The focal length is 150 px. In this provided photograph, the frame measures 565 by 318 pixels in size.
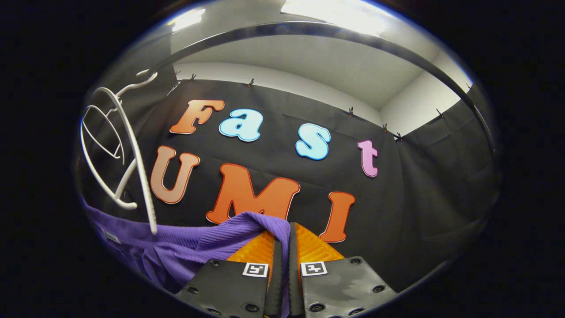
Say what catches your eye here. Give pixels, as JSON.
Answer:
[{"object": "black rail", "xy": [352, 38]}, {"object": "purple garment", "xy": [212, 239]}]

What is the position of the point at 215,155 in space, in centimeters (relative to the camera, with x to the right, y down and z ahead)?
(-32.5, -3.5, 61.6)

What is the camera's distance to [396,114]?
1.53m

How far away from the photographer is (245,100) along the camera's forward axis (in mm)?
781

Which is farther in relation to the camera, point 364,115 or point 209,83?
point 364,115

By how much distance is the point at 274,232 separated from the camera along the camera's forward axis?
0.11 m

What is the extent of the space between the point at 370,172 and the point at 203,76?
2.21 metres

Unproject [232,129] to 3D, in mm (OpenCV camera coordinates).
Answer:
(-266, -196, 690)

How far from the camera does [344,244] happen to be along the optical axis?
1.818 feet

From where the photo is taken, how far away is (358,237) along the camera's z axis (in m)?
0.58

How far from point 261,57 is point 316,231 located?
7.361ft

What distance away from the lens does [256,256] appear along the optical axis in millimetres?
79

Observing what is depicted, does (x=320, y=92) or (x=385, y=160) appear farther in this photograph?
(x=320, y=92)

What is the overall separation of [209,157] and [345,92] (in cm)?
210.9

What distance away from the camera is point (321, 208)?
0.61 metres

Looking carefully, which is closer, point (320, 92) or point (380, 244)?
point (380, 244)

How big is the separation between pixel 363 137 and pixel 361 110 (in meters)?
1.17

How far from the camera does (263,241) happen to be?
101 millimetres
